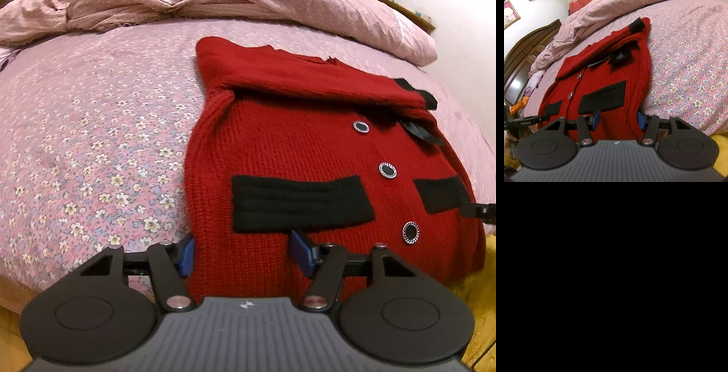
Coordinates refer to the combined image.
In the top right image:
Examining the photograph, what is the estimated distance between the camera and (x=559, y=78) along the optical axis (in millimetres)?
379

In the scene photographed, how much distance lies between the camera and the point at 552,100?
0.32 m

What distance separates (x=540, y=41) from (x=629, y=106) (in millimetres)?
1959

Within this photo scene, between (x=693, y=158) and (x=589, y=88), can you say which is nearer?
(x=693, y=158)

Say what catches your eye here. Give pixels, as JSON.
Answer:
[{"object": "dark wooden wardrobe", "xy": [524, 58]}]

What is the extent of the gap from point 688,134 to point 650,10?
56.4 cm

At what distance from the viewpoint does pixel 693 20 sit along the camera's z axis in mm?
196

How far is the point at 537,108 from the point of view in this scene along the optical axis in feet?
1.32

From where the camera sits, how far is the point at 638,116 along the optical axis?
0.12 m

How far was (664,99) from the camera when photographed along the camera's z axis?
0.14 metres

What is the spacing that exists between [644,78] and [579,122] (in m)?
0.12

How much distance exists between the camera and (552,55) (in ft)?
2.79

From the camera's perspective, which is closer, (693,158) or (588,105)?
(693,158)

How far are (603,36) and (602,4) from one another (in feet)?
0.87

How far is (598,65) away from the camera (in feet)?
0.93

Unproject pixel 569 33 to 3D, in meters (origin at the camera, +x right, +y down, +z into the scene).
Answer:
(-0.379, -0.417, 0.686)

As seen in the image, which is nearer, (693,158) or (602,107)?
(693,158)

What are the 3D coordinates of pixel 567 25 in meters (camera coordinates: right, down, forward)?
(-0.445, -0.535, 0.724)
